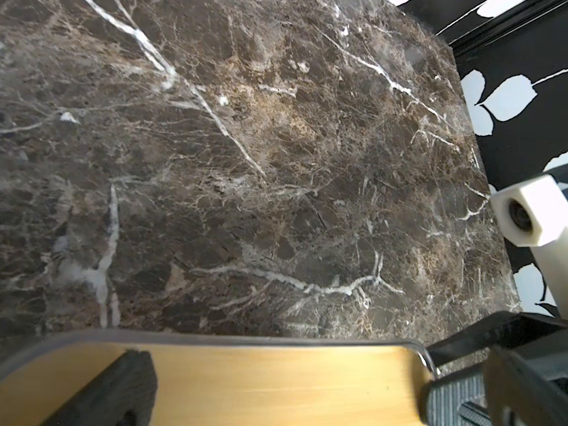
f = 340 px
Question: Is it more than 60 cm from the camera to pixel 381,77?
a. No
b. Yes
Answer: a

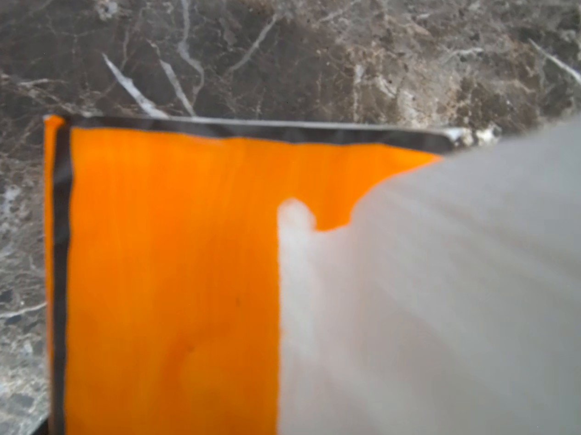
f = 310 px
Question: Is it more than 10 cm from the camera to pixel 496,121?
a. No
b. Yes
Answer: b

